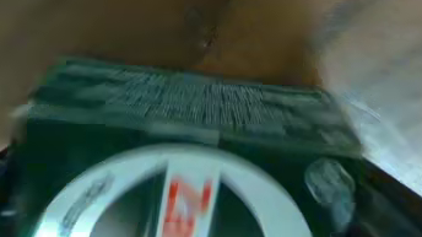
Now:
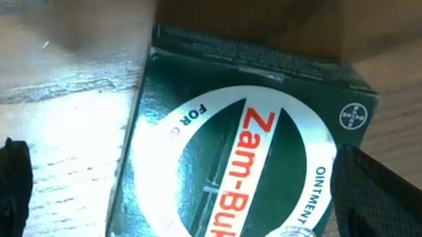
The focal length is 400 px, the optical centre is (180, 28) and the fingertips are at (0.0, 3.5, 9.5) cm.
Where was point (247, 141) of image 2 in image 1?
[175, 229]
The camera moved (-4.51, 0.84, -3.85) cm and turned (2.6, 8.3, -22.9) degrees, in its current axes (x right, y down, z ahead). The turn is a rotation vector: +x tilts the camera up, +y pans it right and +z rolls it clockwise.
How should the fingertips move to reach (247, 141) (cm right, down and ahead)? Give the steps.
Same point in image 1: (175, 229)
Lens distortion: small
Without the rotation = (175, 229) rotated by (-2.6, -8.3, 22.9) degrees = (31, 227)
Parallax in x = 31 - 247 = -216 px
Pixels from centre = 31 - 180 = -149 px
Depth = (focal length · move right - pixels from centre · move ahead) / parallax = (400 · (-4.51) - (-149) · (-3.85)) / (-216) = (-1804 - 573.65) / (-216) = -2377.65 / (-216) = 11.0 cm
Right of the camera = (x - centre x) · depth / focal length = (247 - 180) · 11.0 / 400 = 1.8 cm
Down from the camera = (y - centre y) · depth / focal length = (141 - 28) · 11.0 / 400 = 3.1 cm
From the fingertips = (right, down, depth) - fingertips = (1.8, 3.1, 11.0) - (0.0, 3.5, 9.5) = (1.8, -0.4, 1.5) cm
Would closing now pinch that exact spot? no
